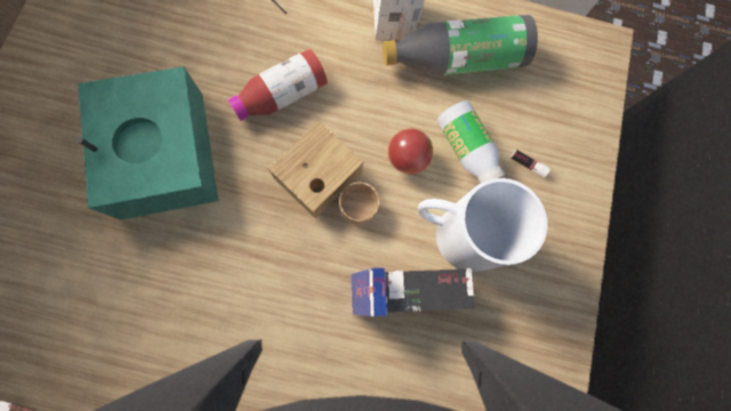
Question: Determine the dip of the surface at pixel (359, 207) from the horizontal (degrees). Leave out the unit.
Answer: 0

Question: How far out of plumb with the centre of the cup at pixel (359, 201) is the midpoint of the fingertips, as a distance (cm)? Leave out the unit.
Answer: 13.1

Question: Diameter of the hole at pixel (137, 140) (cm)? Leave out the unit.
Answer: 5.4

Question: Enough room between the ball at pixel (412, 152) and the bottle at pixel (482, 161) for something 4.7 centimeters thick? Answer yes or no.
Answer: no

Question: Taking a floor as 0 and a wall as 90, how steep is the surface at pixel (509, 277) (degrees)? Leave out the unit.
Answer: 0

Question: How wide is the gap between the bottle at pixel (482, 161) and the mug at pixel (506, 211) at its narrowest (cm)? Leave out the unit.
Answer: 1.9

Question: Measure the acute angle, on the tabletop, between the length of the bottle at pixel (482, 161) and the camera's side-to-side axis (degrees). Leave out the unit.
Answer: 63

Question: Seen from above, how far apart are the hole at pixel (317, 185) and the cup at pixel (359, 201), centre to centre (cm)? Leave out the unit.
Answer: 5.2

